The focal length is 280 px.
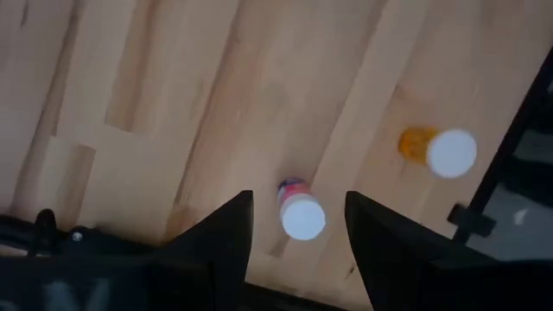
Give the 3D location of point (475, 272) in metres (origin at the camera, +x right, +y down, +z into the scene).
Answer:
(0.034, 0.020, 0.048)

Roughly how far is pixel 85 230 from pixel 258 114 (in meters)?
0.219

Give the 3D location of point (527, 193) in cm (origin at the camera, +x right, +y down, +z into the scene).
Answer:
(31.0, 4.4, 34.4)

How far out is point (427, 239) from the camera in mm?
68

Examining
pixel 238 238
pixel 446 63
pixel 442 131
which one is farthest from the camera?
pixel 446 63

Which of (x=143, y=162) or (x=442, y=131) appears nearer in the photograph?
(x=442, y=131)

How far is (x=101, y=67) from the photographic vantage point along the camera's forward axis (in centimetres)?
27.9

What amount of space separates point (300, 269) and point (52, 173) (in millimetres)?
300

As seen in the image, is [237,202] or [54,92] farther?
[54,92]

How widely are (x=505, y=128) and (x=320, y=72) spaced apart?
0.758 feet

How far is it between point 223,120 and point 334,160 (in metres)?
0.131

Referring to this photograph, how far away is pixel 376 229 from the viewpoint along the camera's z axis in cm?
8.1

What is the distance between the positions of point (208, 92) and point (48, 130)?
171 mm

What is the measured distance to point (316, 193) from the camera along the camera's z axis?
325 mm

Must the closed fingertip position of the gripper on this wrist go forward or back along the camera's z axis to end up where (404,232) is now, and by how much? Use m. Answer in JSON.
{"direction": "back", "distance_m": 0.038}

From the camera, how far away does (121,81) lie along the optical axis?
28.3 centimetres

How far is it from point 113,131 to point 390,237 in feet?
0.994

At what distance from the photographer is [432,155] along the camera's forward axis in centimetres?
25.6

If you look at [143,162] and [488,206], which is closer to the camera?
[143,162]

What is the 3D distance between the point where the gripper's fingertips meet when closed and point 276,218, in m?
0.225

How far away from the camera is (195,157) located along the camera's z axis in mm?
306

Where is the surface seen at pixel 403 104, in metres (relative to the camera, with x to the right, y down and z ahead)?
(0.140, -0.060, 0.310)

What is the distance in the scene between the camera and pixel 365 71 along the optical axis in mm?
300

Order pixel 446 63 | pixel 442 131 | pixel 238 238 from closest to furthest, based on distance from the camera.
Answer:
pixel 238 238, pixel 442 131, pixel 446 63

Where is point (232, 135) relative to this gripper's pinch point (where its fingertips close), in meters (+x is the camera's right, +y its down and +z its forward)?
(-0.060, -0.044, 0.194)

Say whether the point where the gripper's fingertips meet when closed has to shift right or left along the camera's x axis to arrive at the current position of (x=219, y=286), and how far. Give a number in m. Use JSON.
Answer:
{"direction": "left", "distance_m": 0.023}

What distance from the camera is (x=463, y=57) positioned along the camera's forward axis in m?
0.304
